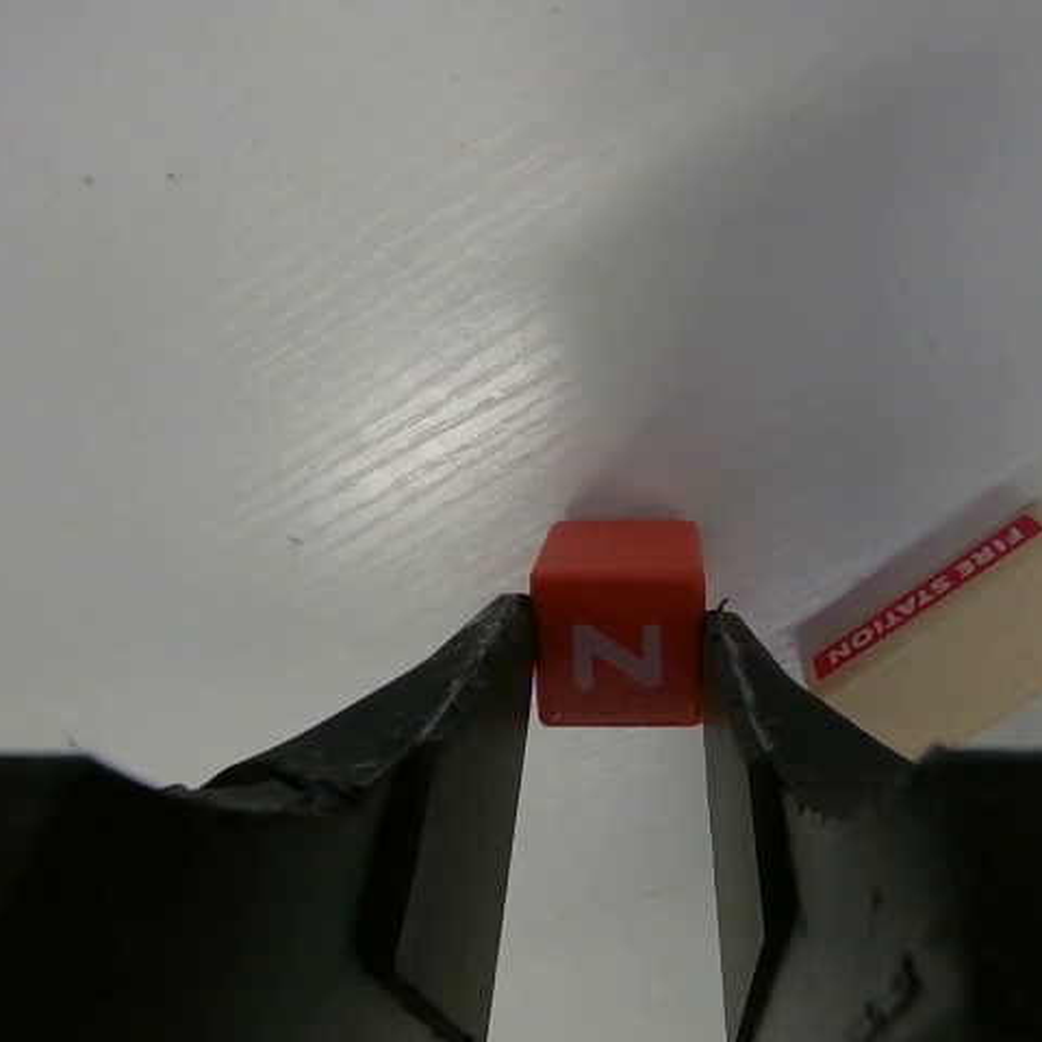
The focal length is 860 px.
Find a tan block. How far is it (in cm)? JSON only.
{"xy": [1021, 613], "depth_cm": 16.1}
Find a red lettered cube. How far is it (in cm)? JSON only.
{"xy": [615, 585], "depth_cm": 14.2}
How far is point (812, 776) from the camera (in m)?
0.075
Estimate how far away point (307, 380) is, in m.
0.167
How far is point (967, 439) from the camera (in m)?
0.166
